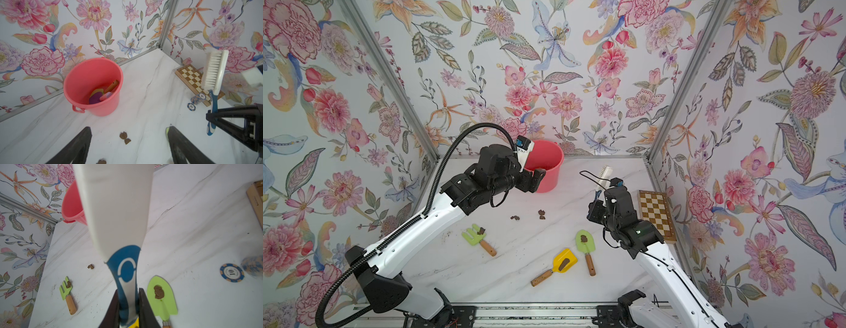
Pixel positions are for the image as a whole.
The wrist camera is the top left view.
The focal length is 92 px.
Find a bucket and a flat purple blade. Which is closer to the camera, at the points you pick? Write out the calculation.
Bucket: at (79, 73), depth ≈ 39.5 cm
Flat purple blade: at (94, 98), depth ≈ 44.5 cm
Depths: 39.5 < 44.5
Closer to the camera: bucket
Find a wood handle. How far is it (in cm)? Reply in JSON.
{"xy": [112, 85], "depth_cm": 40.1}
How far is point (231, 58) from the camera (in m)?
0.469
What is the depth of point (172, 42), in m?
0.707
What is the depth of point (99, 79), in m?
0.480
